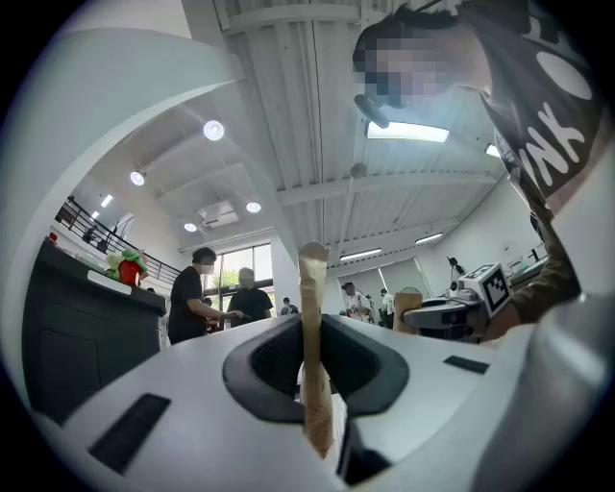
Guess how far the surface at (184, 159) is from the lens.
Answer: about 3.55 meters
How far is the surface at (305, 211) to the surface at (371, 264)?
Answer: about 3.93 meters
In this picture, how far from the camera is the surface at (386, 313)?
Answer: about 4.10 meters
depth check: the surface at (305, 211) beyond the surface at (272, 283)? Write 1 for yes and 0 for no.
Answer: 0
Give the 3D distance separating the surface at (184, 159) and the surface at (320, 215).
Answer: about 5.07 meters
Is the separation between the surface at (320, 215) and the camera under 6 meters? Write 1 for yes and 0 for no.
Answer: 1
